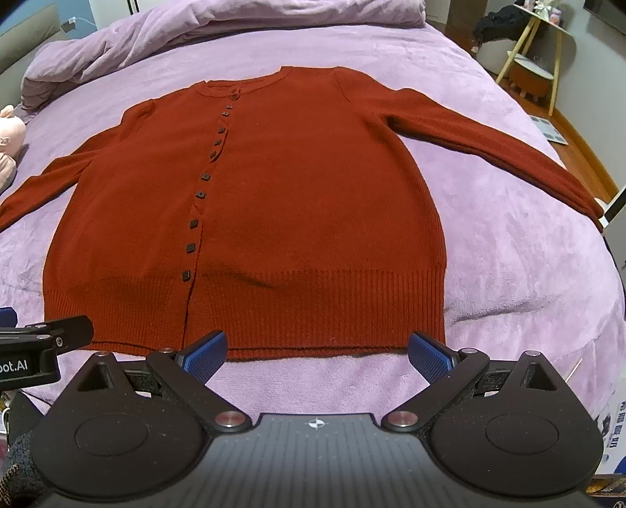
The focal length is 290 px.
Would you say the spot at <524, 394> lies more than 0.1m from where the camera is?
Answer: no
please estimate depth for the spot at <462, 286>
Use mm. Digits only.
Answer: 226
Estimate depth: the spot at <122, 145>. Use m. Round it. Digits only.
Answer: 0.37
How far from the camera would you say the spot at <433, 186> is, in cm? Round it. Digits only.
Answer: 29
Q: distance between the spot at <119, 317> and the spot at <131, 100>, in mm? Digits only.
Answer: 542
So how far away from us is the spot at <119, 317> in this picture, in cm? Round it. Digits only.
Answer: 23
